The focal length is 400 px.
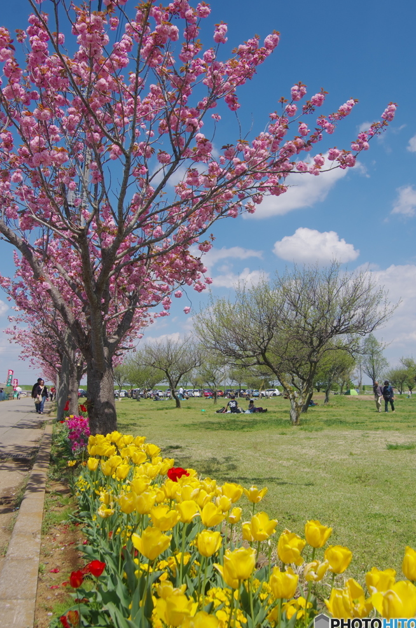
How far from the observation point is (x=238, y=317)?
17321 mm

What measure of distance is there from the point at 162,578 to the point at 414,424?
1484cm

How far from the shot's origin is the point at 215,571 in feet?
7.06

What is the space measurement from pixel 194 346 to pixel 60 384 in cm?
1687

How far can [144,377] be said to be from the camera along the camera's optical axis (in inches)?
2115

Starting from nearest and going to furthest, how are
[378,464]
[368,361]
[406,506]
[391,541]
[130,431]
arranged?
[391,541] → [406,506] → [378,464] → [130,431] → [368,361]

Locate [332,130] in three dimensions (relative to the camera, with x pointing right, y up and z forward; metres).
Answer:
(1.92, 2.82, 6.22)

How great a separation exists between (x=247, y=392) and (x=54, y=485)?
62.6 m

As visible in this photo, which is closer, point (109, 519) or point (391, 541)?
point (109, 519)

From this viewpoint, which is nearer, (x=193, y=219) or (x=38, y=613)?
(x=38, y=613)

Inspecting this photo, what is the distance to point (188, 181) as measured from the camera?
610 centimetres

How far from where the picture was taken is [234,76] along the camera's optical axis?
18.6 feet

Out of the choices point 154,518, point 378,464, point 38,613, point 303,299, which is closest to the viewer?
point 154,518

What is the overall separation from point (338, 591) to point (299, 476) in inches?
226

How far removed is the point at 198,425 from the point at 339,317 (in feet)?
24.5

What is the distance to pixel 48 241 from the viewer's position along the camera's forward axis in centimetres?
695

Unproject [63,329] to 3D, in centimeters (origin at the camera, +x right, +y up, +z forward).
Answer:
(-497, -53, 1393)

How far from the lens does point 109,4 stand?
16.1 ft

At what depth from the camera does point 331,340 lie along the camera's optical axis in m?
24.6

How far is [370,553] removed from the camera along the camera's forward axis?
3586 millimetres

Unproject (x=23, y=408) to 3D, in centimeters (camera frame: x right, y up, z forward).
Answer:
(-1344, -689, 2944)

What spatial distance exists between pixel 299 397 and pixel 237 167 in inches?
499
